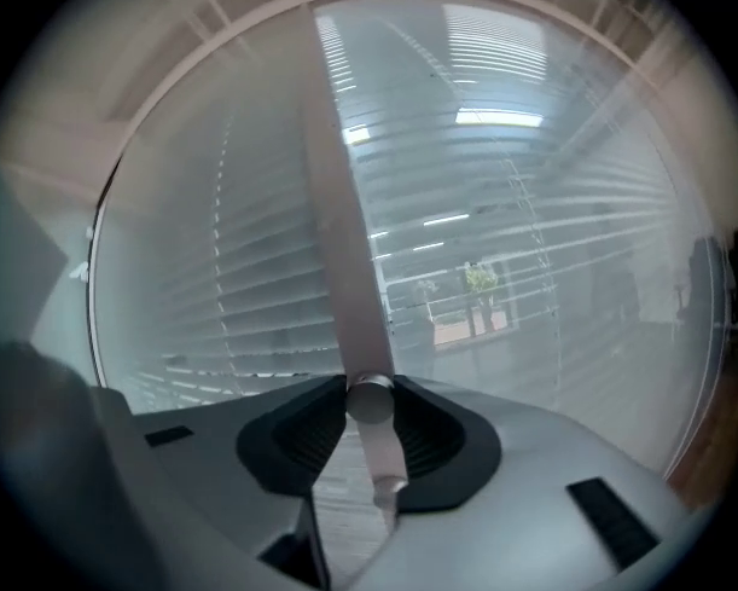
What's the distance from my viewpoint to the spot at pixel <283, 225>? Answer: It's roughly 16.0 cm from the lens.
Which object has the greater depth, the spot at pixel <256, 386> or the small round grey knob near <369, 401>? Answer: The spot at pixel <256, 386> is further away.
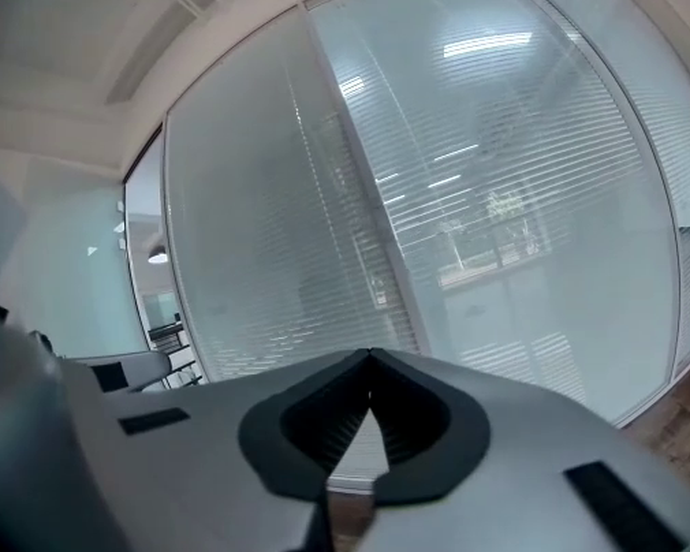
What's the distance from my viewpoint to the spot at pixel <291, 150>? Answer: It's roughly 67.9 cm from the lens.
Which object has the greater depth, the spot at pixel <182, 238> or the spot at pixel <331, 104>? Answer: The spot at pixel <182, 238> is further away.
